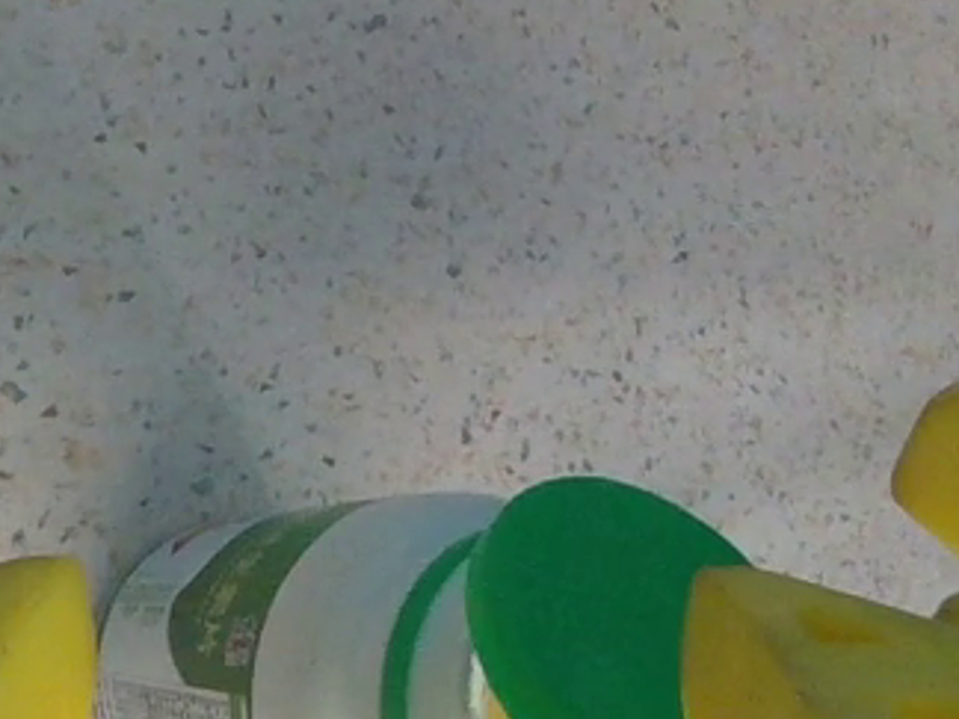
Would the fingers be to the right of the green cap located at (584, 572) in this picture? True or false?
False.

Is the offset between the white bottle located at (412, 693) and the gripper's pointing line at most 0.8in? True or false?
False.

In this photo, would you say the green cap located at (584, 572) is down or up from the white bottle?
Up.

